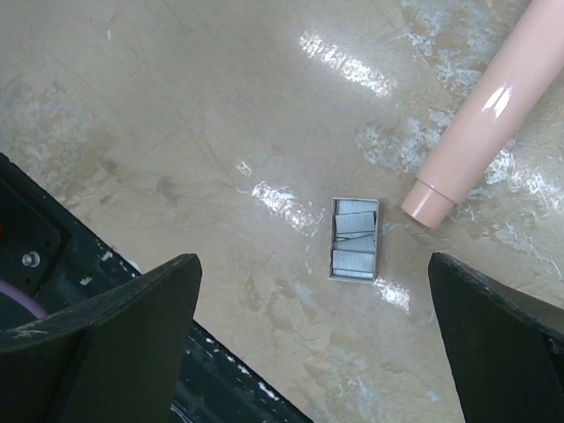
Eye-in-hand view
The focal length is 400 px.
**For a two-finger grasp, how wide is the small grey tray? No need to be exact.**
3 cm

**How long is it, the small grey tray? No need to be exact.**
5 cm

